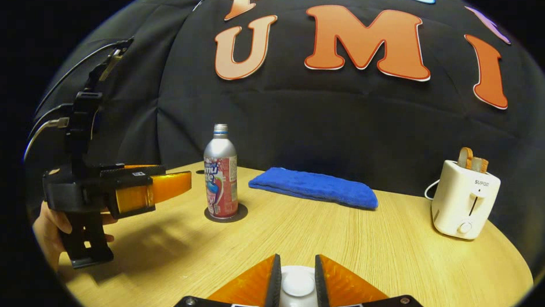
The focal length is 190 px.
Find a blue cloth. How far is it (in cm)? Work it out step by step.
Pixel: (316, 186)
Endpoints: (257, 176), (375, 197)
Size in the image = sqrt((375 - 257)^2 + (197 - 176)^2) = 120 px
Actual size ≈ 36.3 cm
Distance = focal length * actual size / size in the image = 190 * 36.3 / 120 = 57.5 cm
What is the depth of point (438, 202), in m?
0.366
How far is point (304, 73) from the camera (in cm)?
51.1
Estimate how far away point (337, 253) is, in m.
0.279
